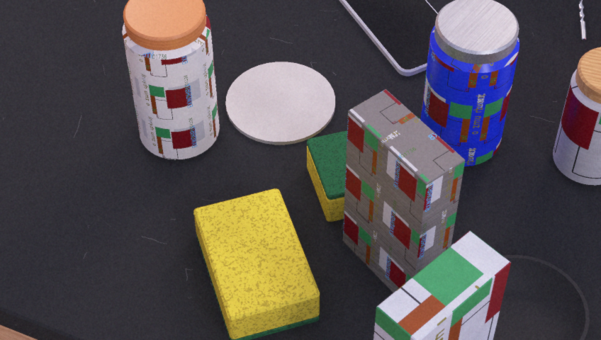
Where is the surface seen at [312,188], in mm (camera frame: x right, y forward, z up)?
(10, 1009, -16)

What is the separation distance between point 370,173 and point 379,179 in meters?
0.01

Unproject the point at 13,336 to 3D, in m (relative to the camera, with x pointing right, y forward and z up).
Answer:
(-0.484, 1.932, -0.280)

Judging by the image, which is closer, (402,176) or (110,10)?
(402,176)

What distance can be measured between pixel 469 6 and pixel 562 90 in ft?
0.60

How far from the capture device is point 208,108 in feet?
3.27

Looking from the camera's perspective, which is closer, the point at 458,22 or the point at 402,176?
the point at 402,176

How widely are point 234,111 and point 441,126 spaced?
19.8 cm

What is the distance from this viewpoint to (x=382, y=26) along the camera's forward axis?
1.13 metres

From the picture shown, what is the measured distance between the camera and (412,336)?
724 millimetres

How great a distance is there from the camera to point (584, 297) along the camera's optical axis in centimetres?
90.5

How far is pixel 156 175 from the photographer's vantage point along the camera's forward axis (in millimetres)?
1019

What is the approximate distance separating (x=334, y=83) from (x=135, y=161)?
0.20 metres

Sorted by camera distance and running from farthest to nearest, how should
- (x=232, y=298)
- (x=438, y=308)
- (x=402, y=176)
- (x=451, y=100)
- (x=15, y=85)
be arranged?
1. (x=15, y=85)
2. (x=451, y=100)
3. (x=232, y=298)
4. (x=402, y=176)
5. (x=438, y=308)

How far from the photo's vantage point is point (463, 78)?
933 millimetres

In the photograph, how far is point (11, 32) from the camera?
1138 mm

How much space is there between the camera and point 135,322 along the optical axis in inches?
36.26
